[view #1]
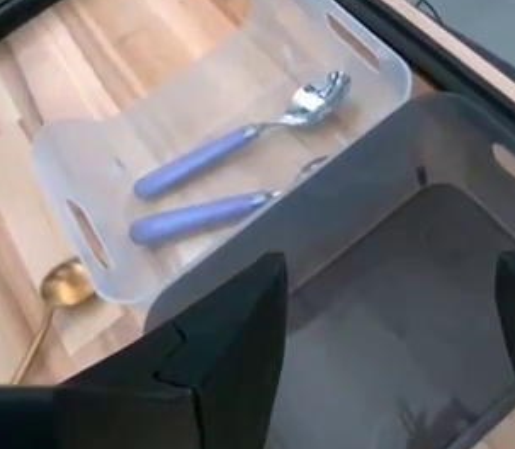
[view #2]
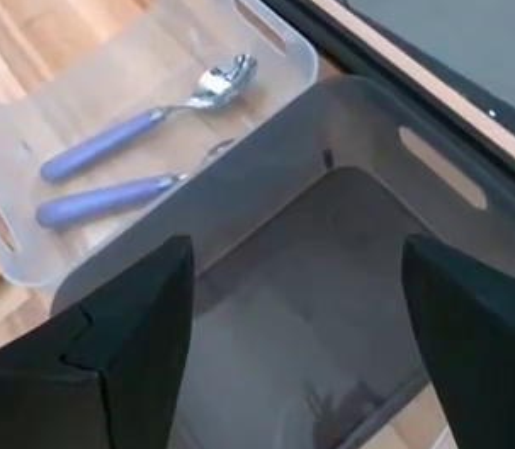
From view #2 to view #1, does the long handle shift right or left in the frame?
Right.
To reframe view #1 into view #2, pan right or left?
Right.
